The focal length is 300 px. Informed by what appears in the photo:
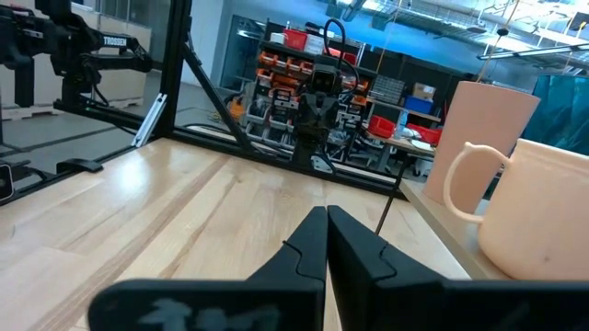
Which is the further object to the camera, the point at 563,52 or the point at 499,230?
the point at 563,52

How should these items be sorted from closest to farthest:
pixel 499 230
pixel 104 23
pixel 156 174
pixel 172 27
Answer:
pixel 499 230, pixel 156 174, pixel 172 27, pixel 104 23

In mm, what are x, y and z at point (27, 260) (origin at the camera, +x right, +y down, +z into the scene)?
(-269, 94, 294)

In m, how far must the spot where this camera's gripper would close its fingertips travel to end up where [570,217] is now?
0.161

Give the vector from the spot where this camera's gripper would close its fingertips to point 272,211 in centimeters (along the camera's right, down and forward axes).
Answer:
(-5.1, 6.2, 41.9)

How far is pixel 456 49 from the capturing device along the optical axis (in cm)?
466.6

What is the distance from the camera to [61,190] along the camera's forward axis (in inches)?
16.49

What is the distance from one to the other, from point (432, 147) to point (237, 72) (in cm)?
374.5

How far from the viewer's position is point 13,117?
9.127ft

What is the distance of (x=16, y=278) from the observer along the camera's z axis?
27.3cm

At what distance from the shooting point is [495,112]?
283 mm

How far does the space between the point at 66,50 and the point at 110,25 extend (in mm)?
3649

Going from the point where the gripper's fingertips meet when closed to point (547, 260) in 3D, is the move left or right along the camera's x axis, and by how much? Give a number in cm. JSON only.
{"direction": "right", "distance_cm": 14.4}

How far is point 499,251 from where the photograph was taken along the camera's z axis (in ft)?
0.673

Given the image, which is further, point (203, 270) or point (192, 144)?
point (192, 144)

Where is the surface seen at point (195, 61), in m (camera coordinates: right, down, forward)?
(-0.235, -0.247, 0.693)

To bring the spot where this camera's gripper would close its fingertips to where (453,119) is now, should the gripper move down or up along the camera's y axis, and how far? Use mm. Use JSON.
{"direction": "up", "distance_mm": 69}

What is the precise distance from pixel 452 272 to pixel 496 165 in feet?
0.855

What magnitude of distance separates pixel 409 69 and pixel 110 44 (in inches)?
180.70

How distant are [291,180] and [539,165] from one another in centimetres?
53.7

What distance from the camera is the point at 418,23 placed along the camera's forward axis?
15.194ft

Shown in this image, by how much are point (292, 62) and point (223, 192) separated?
1.952 m

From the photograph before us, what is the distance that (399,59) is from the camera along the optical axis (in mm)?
4580

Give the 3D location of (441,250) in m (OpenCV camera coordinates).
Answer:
(0.273, 0.158, 0.555)

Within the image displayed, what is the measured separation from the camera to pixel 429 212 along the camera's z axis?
29.5cm

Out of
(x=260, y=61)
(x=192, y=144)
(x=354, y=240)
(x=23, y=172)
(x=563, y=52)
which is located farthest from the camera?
(x=563, y=52)

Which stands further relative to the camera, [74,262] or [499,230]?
[74,262]
